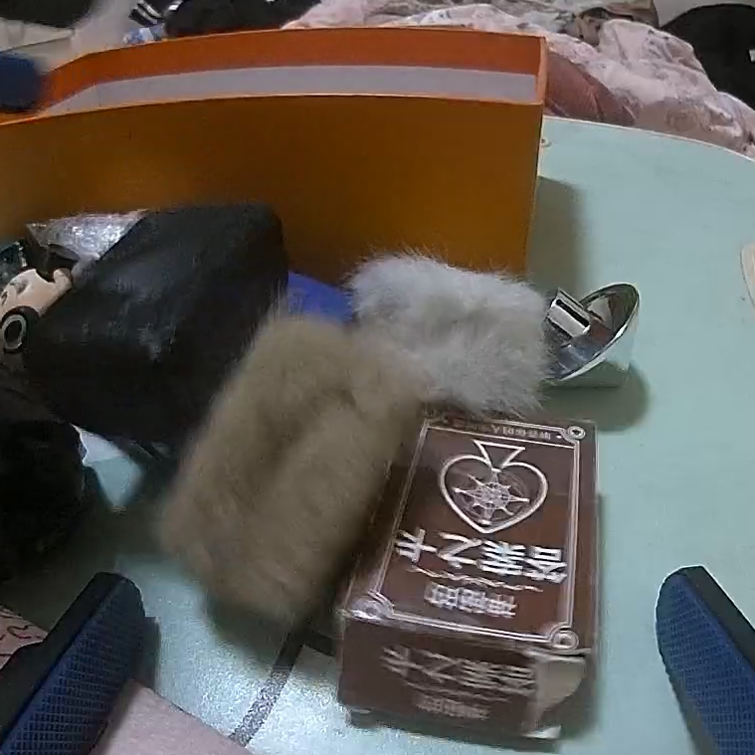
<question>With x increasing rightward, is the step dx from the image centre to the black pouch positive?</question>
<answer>no</answer>
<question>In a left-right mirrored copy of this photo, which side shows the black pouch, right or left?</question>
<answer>right</answer>
